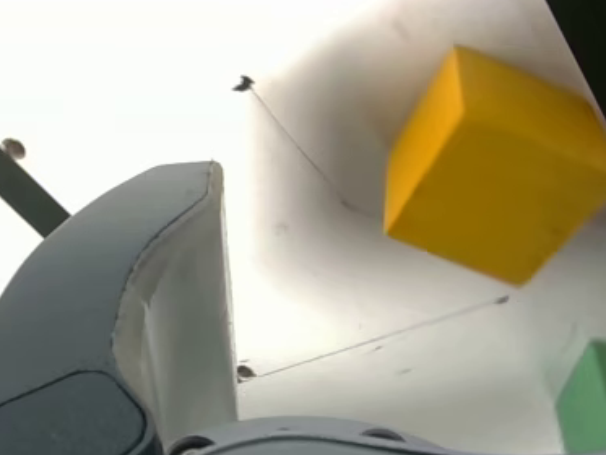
Can you tell how much farther the camera is from the yellow cube @ column 497, row 163 than from pixel column 12, row 403 (cm)? -> 8.6 centimeters
Can you tell how far pixel column 497, row 424 is from the camera (cm)? -> 27.8 centimeters
What distance separates pixel column 324, row 8 from the camera (cm)? -> 17.7 centimeters
